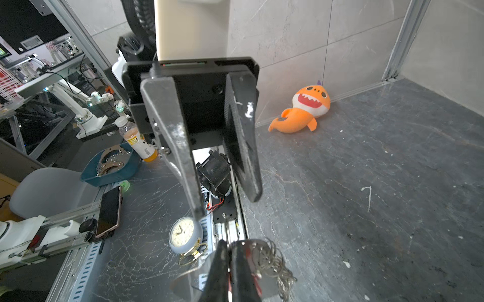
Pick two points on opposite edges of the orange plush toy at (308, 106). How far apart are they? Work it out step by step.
True size ≈ 18.8 cm
Edges: (287, 132), (324, 89)
Size in the image = √((324 − 287)² + (132 − 89)²) = 57 px
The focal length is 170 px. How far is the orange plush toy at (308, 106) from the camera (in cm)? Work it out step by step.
Depth = focal length × true size / size in the image = 170 × 18.8 / 57 = 56.1 cm
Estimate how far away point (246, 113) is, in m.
0.110
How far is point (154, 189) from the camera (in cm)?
62.5
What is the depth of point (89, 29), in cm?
48.7
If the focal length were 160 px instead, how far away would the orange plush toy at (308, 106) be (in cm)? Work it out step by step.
Depth = focal length × true size / size in the image = 160 × 18.8 / 57 = 52.8 cm
